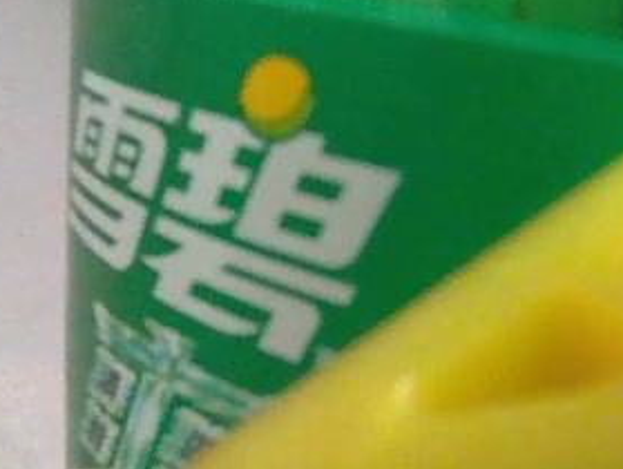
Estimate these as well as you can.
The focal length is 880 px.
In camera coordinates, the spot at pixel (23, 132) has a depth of 333 millimeters.
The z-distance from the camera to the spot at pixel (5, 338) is 295 millimeters.
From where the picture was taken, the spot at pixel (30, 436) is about 285 millimeters away.
